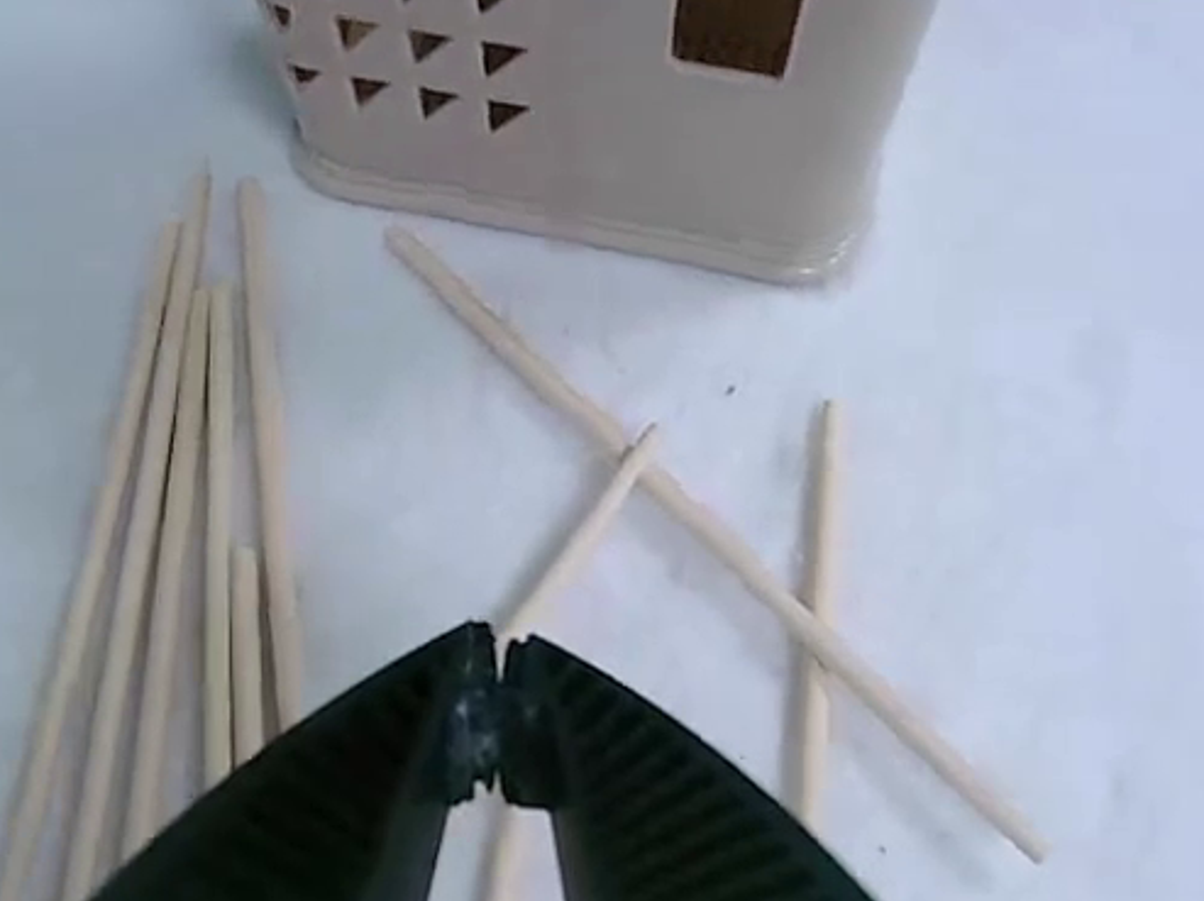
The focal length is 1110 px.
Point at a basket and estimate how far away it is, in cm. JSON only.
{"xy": [570, 89], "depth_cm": 23.1}
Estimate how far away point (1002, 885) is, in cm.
20.6
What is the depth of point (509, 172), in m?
0.26
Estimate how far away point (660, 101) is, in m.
0.23
